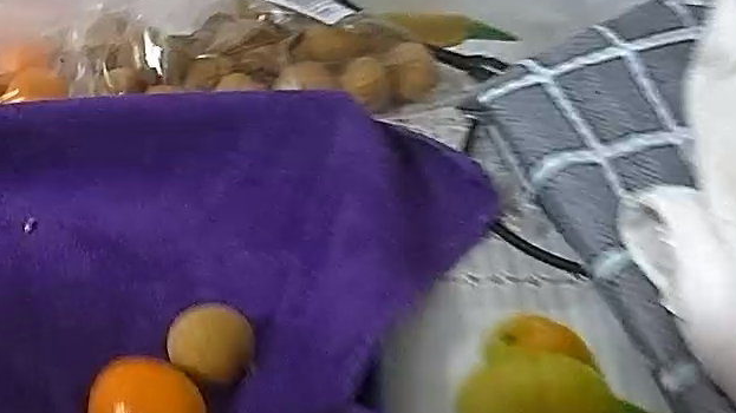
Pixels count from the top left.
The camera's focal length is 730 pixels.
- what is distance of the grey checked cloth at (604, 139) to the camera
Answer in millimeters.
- 240 mm
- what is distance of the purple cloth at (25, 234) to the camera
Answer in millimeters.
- 270 mm
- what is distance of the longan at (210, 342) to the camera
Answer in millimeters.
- 209 mm
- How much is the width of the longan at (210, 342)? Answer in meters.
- 0.026 m
